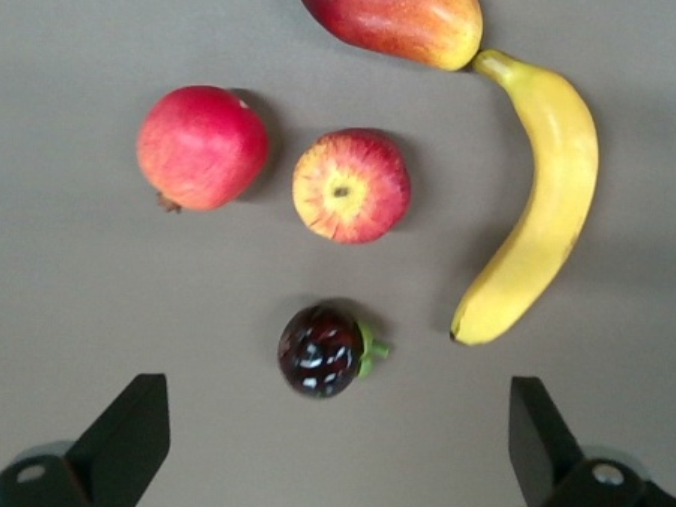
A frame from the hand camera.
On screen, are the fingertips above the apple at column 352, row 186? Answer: no
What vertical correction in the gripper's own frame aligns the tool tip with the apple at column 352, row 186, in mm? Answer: up by 47
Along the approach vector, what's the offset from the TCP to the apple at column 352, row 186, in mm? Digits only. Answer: 179
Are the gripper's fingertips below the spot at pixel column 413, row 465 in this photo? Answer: no
